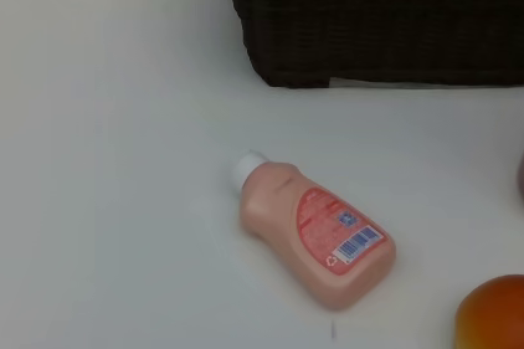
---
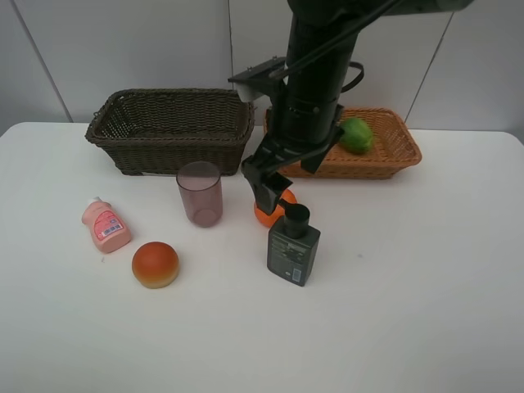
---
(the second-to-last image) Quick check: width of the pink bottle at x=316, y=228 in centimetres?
4.7
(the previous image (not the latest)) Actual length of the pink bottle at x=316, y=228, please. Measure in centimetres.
11.1
